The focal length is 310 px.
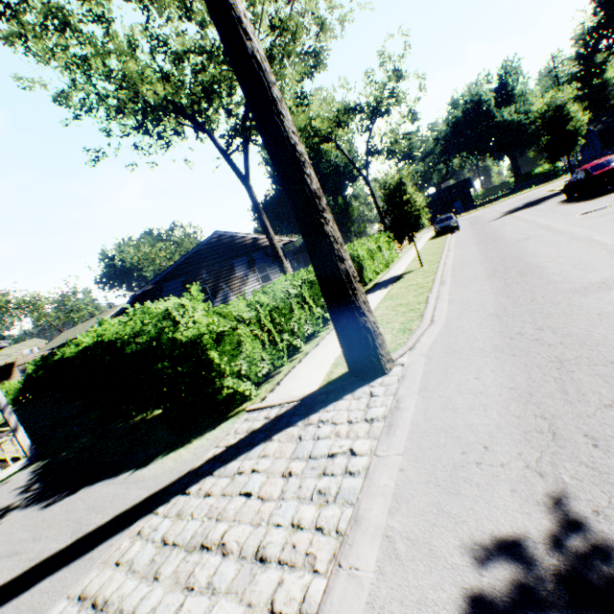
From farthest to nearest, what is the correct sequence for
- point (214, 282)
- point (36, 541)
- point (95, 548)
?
point (214, 282), point (36, 541), point (95, 548)

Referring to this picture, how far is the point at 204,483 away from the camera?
4664mm

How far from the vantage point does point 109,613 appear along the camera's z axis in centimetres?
308

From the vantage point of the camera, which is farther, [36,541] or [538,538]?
[36,541]

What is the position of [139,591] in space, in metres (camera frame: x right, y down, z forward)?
(-1.74, 2.95, 3.19)

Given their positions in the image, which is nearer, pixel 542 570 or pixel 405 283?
pixel 542 570

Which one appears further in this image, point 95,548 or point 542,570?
point 95,548

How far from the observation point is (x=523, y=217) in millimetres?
19344

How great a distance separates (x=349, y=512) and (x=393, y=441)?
1.09 m

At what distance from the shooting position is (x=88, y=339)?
9.95m

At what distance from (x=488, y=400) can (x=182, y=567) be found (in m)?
4.06

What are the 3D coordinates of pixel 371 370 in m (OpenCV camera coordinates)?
(1.22, 1.20, 5.77)

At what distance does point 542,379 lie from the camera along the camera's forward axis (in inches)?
157

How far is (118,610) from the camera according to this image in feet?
10.1

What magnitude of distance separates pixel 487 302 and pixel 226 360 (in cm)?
635

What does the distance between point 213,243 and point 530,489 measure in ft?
71.3

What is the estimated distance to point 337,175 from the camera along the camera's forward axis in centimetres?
7700

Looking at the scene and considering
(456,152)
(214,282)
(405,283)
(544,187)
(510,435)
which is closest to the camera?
(510,435)

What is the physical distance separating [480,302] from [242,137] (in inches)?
660

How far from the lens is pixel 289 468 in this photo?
418cm

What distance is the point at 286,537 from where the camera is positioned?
3.14 m

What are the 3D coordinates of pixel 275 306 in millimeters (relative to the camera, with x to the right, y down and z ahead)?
(-920, -14, 9062)

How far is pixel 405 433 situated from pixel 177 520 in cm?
321
